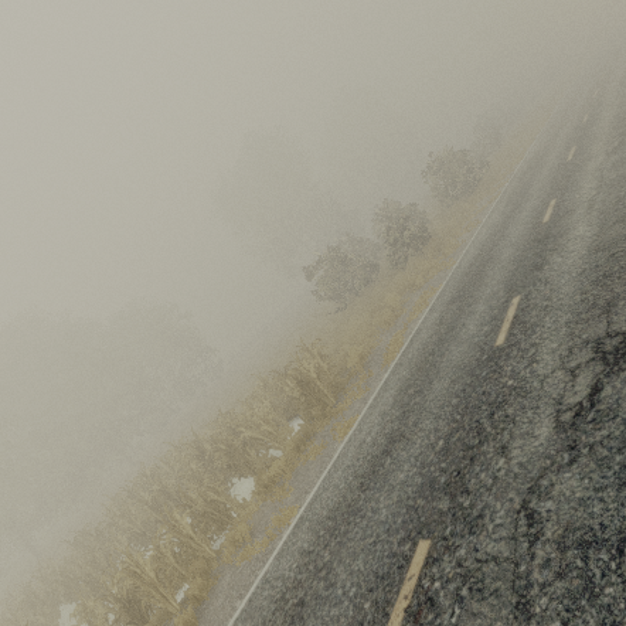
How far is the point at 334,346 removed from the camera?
19.4 meters

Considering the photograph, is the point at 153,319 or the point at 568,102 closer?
the point at 568,102

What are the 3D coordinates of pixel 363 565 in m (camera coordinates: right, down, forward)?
(0.62, 3.19, 5.64)

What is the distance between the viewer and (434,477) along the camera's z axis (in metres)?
6.15

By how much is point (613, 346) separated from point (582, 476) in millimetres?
2178

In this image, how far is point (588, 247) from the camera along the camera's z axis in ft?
29.6

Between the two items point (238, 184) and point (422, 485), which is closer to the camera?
point (422, 485)

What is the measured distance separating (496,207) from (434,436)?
14988 millimetres

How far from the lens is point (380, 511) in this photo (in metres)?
6.39

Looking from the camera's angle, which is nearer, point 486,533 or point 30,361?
point 486,533

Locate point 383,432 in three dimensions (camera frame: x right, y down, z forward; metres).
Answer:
(1.32, 2.29, 8.62)

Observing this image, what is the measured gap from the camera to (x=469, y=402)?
282 inches

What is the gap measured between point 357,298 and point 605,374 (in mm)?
19578

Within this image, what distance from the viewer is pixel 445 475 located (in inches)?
237

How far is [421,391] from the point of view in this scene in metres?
8.90

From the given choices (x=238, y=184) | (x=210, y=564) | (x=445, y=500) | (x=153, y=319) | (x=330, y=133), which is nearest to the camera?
(x=445, y=500)

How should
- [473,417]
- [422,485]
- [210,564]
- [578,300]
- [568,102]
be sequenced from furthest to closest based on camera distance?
[568,102], [210,564], [578,300], [473,417], [422,485]
